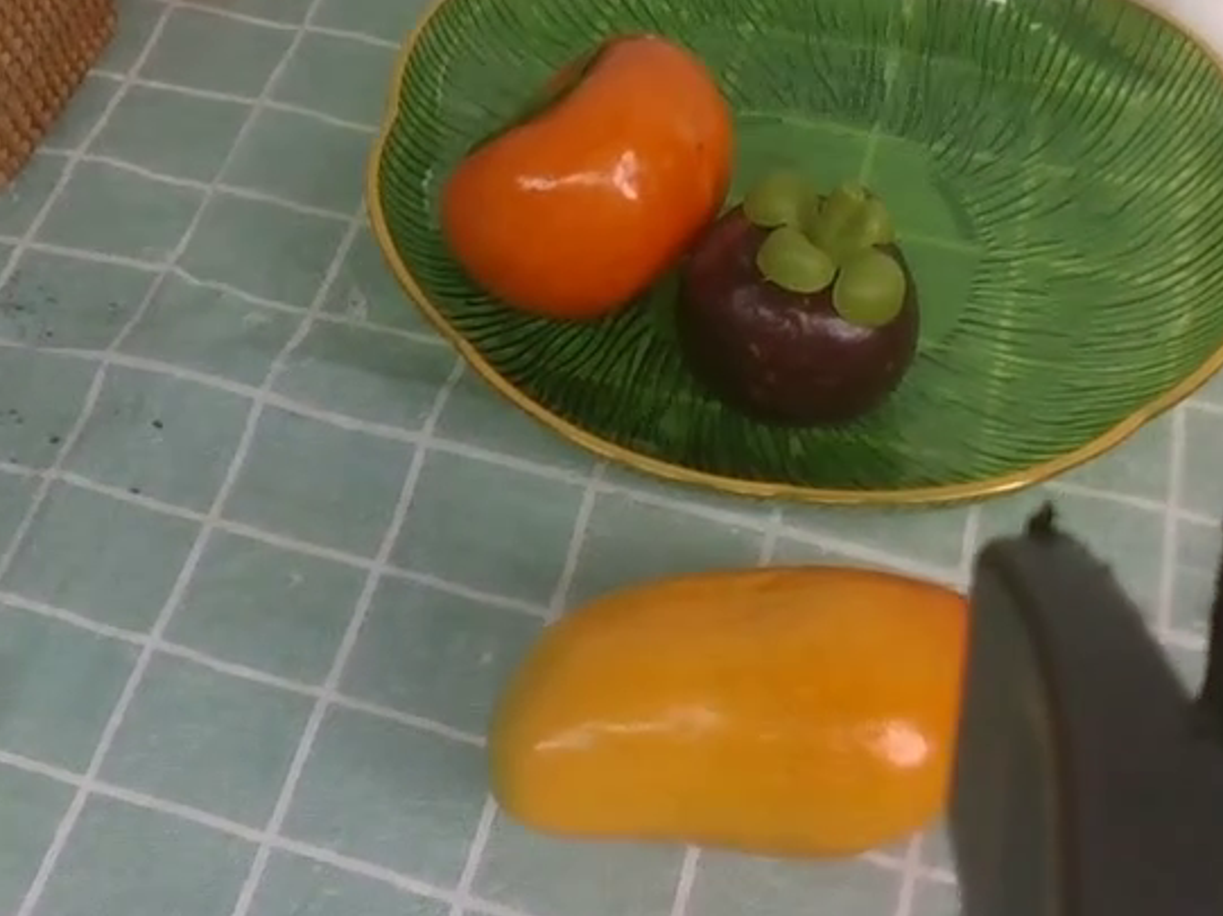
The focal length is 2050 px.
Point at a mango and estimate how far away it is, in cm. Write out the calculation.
Position in the image: (738, 709)
Edges: (714, 847), (739, 570)
Size in the image = √((739 − 714)² + (847 − 570)²) = 278 px
Real size ≈ 6.1 cm
Distance = focal length × real size ÷ size in the image = 2050 × 6.1 ÷ 278 = 45.0 cm
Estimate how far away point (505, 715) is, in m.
0.466
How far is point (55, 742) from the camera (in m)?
0.511
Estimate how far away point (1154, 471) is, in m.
0.546
